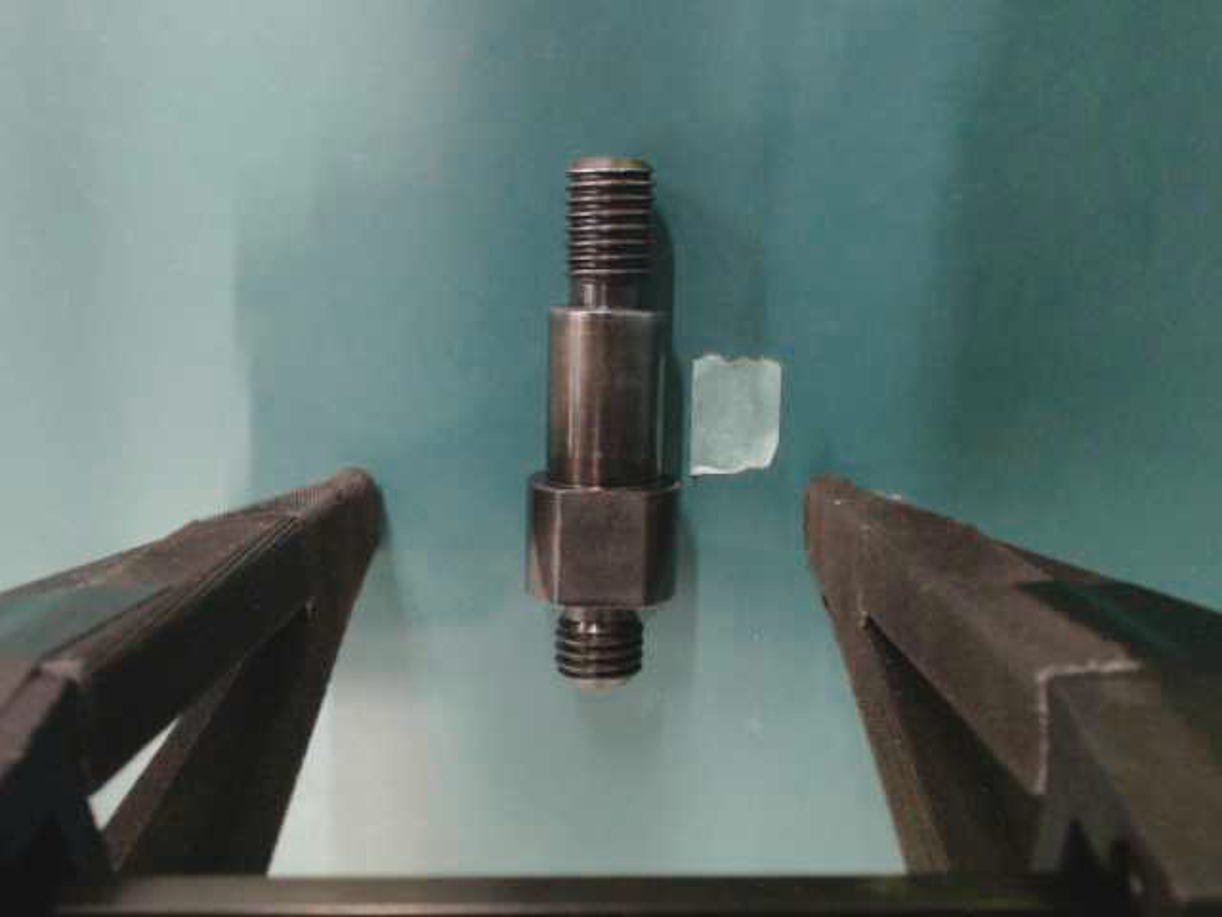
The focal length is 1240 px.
Question: the depth at the shaft? Use inches. Reply in plain English.
Answer: It's roughly 5.9 inches from the lens.

Question: Not the length, the width: how wide is the tape scrap? Use inches. Reply in plain English.
Answer: Something like 0.5 inches.

Question: If I'm looking through this camera, how far away is the tape scrap? Use inches. Reply in plain English.
Answer: Approximately 6.5 inches.

